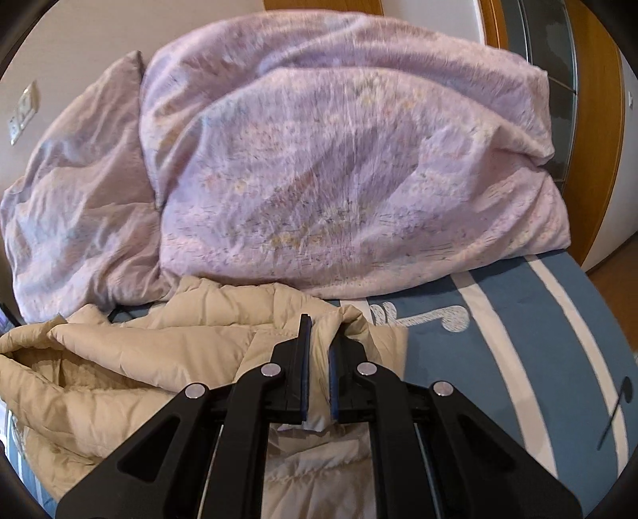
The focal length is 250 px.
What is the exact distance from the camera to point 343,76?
0.16 metres

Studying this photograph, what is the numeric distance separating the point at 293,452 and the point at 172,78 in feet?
1.07

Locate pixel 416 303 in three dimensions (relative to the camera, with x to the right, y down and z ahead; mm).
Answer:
(101, 46, 233)

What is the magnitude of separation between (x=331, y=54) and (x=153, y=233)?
0.30 m

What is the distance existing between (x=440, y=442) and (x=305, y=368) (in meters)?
0.05

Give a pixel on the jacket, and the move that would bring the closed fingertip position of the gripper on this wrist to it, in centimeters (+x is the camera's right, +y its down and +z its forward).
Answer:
[139, 359], offset (-13.1, 3.7, 0.4)

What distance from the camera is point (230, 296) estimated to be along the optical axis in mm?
234

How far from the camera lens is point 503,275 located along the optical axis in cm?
23.2

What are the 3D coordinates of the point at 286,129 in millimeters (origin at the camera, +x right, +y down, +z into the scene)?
(-25, -102, 174)

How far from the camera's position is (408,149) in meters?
0.17

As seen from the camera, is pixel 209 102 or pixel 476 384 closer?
pixel 476 384

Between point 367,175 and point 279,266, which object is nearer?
point 367,175

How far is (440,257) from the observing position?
0.22 meters

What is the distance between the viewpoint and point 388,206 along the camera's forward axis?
200 millimetres

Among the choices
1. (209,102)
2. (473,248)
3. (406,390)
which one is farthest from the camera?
(473,248)

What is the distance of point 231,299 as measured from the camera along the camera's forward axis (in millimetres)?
231

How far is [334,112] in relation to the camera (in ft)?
0.54

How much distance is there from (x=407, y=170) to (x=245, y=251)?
0.17 metres
